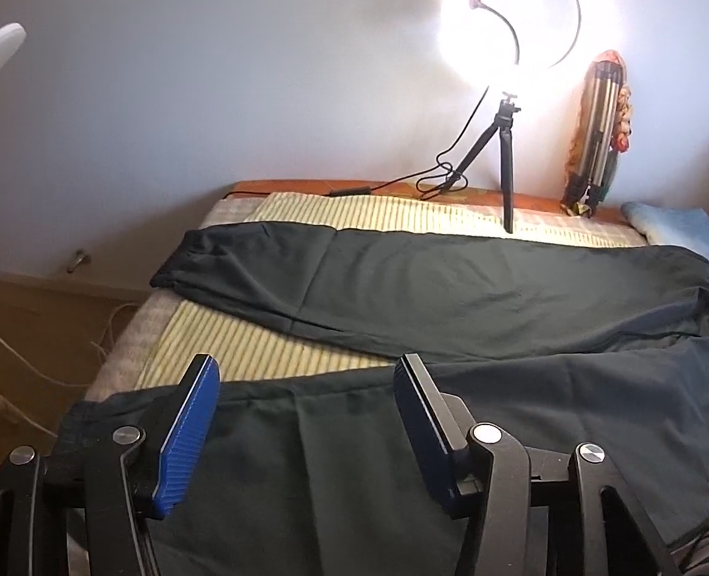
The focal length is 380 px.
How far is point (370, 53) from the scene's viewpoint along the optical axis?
0.51 meters

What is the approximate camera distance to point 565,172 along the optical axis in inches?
23.98

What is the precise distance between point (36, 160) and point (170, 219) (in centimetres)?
39.2

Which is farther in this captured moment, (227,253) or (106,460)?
(227,253)

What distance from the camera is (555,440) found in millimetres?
247

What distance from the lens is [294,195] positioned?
57.5 cm

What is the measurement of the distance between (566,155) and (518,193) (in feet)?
0.41

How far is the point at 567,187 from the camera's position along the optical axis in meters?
0.61

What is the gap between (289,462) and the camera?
9.53 inches

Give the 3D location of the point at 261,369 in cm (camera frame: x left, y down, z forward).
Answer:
(7.9, 7.1, 31.3)

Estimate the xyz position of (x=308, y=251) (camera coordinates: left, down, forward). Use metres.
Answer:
(0.055, -0.043, 0.445)

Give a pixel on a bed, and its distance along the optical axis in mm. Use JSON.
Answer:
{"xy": [254, 341], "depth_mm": 337}

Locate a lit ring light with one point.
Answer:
(510, 5)

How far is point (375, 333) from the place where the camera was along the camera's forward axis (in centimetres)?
34.8

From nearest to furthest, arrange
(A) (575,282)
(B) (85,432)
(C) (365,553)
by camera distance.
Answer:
(C) (365,553) < (B) (85,432) < (A) (575,282)

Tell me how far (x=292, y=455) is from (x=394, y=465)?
0.236 feet

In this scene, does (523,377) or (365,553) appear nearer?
(365,553)

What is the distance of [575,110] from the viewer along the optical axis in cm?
54.2

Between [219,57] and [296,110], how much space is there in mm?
164
